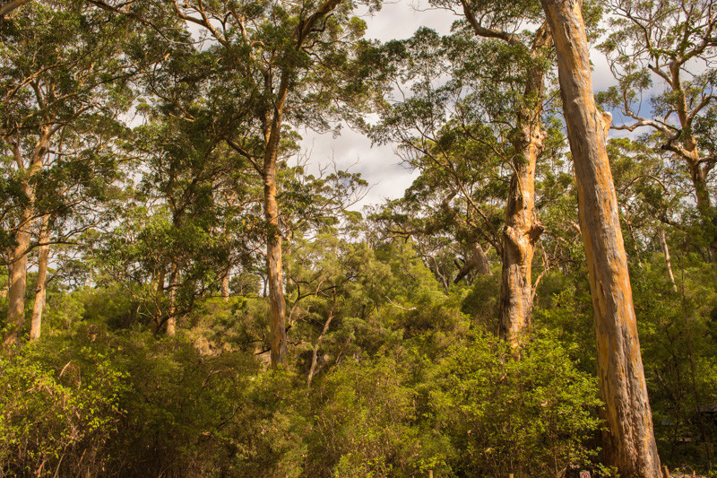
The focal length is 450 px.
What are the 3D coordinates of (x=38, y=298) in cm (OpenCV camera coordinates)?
(-1010, 187, 1414)

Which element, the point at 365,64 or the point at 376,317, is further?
the point at 376,317

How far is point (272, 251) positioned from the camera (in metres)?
10.8

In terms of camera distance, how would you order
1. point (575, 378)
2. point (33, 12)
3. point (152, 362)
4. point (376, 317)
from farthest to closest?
point (376, 317), point (33, 12), point (152, 362), point (575, 378)

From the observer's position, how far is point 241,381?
7090 mm

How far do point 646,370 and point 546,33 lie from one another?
7119 millimetres

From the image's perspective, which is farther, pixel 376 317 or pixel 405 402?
pixel 376 317

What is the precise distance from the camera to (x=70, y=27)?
10.0 m

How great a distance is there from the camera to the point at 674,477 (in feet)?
21.4

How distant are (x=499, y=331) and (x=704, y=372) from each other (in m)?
3.35

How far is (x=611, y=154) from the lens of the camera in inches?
710

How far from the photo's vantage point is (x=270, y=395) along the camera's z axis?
23.0 ft

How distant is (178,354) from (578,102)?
7.04 meters

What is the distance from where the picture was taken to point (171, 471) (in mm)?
6742

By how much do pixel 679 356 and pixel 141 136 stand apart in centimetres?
1203

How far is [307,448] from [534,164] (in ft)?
22.3

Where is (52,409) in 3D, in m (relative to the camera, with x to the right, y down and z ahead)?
(-3.74, 2.08, 5.46)

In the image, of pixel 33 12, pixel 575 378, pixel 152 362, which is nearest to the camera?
pixel 575 378

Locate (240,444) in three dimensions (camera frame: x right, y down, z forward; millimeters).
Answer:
(-1722, 2999, 6535)

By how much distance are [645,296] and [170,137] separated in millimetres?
10019

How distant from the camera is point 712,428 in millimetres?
7793

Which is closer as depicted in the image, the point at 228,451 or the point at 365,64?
the point at 228,451

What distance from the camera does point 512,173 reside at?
9.43 meters
